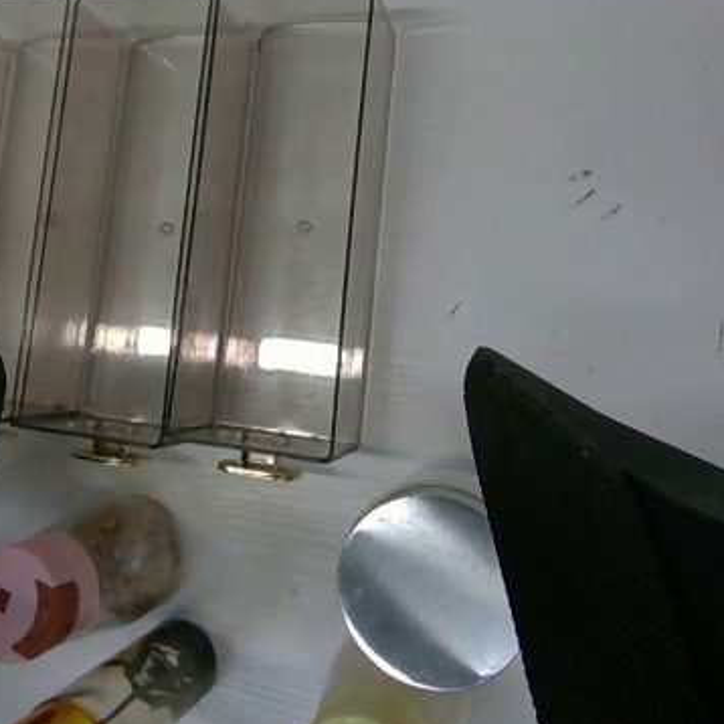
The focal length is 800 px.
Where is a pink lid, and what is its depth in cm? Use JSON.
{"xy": [35, 589], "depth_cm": 32.1}
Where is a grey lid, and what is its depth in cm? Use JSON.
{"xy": [421, 589], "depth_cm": 23.2}
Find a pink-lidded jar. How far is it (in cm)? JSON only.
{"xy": [104, 567], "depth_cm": 35.8}
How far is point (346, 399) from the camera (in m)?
0.397
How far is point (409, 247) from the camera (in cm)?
39.8
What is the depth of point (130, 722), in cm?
31.8
